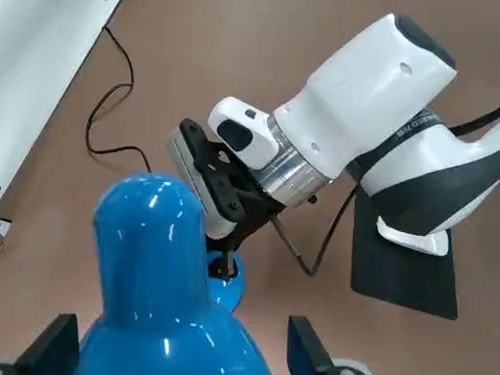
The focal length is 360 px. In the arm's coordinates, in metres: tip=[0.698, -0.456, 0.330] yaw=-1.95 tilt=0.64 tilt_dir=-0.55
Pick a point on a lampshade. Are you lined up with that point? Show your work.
Lampshade: pixel (171, 349)
Spot straight below the gripper: (185, 321)
Gap right in the picture ~ -0.005 m
Gap up in the picture ~ -0.012 m
Picture right, in the arm's axes = (cos(yaw), sin(yaw)) = (cos(-1.95), sin(-1.95)) = (-0.370, -0.929)
Picture up, in the arm's axes = (-sin(yaw), cos(yaw)) = (0.929, -0.370)
Move = gap right * picture right + gap up * picture up = -0.005 * (-0.370, -0.929) + (-0.012) * (0.929, -0.370) = (-0.009, 0.009) m
Goal = tip + move = (0.698, -0.456) + (-0.009, 0.009) = (0.689, -0.447) m
Length of the move = sqrt((-0.009)**2 + 0.009**2) = 0.013 m
Lined up (within 0.02 m)? 0.013 < 0.02, so yes
